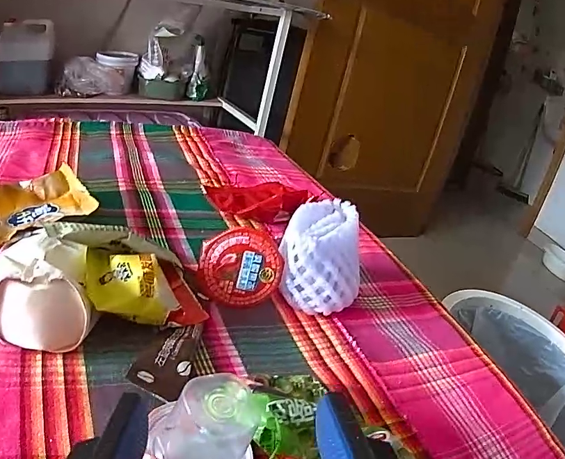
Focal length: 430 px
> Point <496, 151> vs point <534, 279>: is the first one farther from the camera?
Yes.
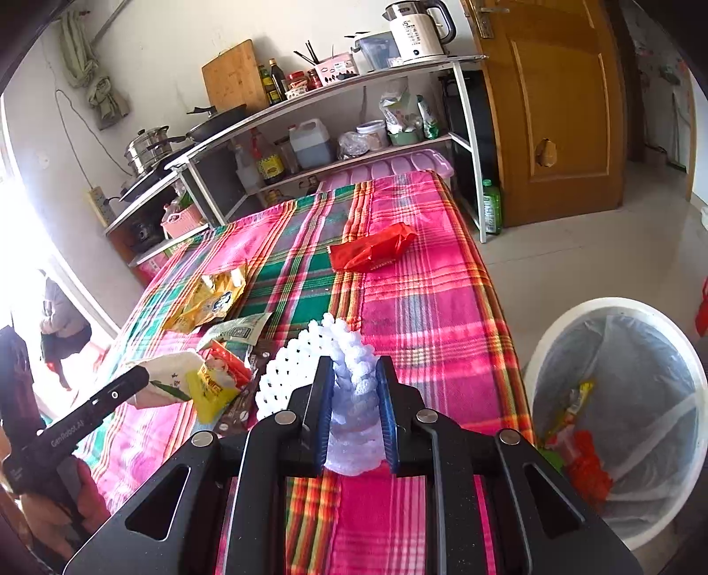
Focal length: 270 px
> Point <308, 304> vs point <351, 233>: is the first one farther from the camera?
No.
